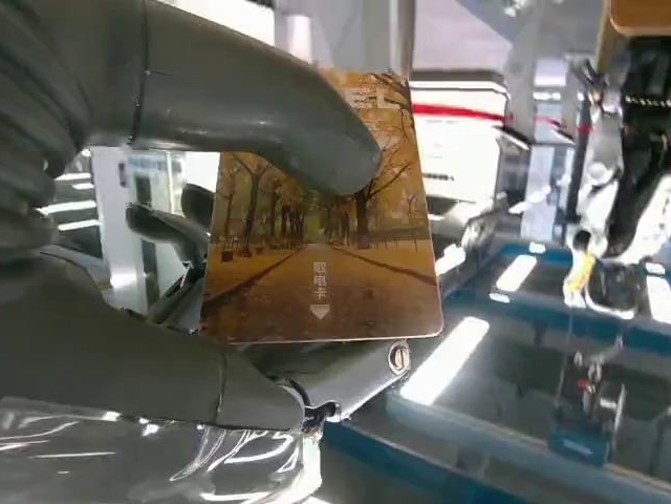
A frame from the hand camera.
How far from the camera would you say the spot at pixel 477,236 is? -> 502.5cm
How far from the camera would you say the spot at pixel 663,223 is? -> 178.1cm
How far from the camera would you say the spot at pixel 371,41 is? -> 141.4cm
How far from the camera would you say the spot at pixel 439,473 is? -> 232.8cm
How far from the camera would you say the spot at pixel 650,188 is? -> 171.0cm
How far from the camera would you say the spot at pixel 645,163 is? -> 171.4cm
